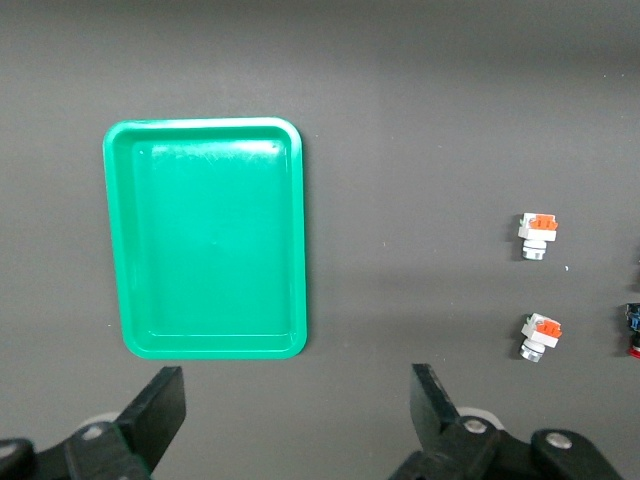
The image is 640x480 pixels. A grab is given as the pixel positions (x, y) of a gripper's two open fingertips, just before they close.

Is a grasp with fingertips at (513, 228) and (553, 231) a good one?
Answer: Yes

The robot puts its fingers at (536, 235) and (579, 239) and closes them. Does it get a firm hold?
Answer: No

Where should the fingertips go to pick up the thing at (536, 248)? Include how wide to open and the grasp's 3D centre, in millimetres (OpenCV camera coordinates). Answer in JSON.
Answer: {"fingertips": [[507, 239], [557, 236]], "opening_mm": 68, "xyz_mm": [291, -9, 536]}

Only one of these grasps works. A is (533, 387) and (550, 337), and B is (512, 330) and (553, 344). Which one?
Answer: B

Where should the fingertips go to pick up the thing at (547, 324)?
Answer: [[525, 362], [539, 307]]

